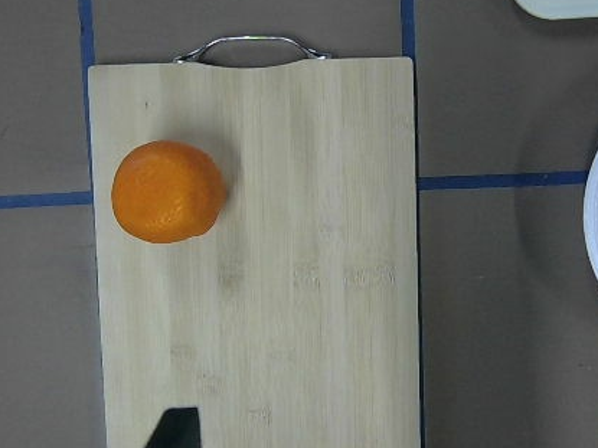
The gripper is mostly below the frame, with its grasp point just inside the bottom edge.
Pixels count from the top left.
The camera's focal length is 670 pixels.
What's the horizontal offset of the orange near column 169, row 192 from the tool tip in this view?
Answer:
I'd say 12.9 cm to the left.
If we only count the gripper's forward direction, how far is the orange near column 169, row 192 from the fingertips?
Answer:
That'd be 28.5 cm.
